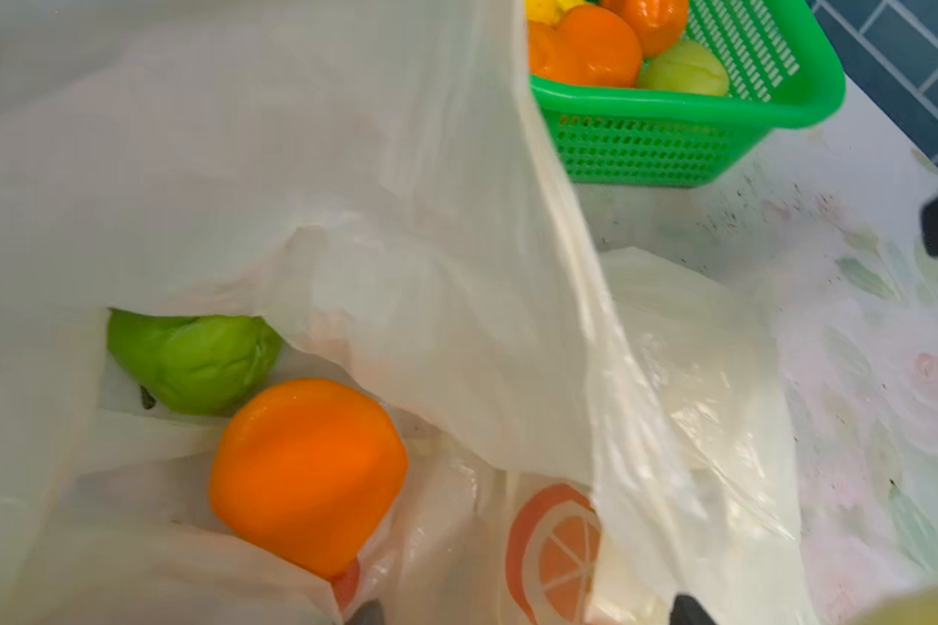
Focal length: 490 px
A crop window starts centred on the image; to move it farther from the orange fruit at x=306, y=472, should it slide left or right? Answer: right
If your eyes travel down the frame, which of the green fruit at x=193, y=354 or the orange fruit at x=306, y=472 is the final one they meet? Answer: the orange fruit
